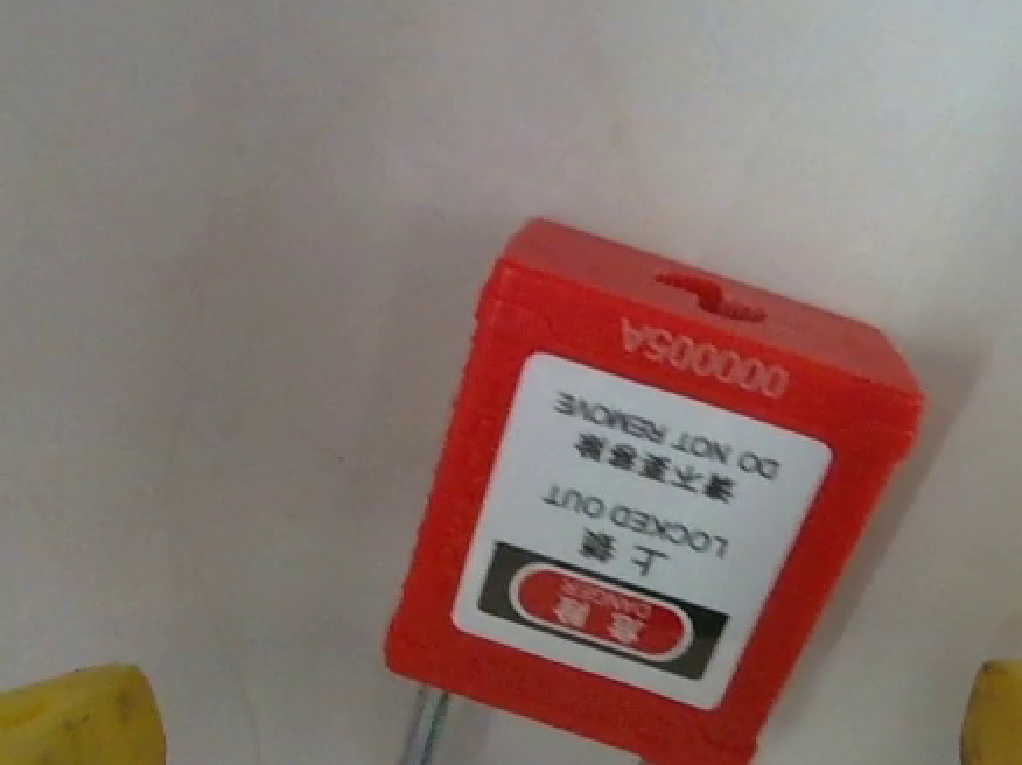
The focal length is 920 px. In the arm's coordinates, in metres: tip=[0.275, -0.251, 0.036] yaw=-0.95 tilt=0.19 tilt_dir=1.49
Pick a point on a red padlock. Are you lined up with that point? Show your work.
Red padlock: at (675, 441)
Spot straight below the gripper: (560, 713)
Error right in the picture ~ 0.010 m
Error up in the picture ~ 0.032 m
Picture right, in the arm's axes = (cos(yaw), sin(yaw)) = (cos(-0.95), sin(-0.95)) = (0.582, -0.813)
Picture up, in the arm's axes = (-sin(yaw), cos(yaw)) = (0.813, 0.582)
Move = error right * picture right + error up * picture up = 0.010 * (0.582, -0.813) + 0.032 * (0.813, 0.582) = (0.032, 0.010) m
Target = tip + move = (0.275, -0.251) + (0.032, 0.010) = (0.307, -0.241) m
Length of the move = sqrt(0.032**2 + 0.010**2) = 0.034 m
Lined up (within 0.02 m)? 0.034 >= 0.02, so no
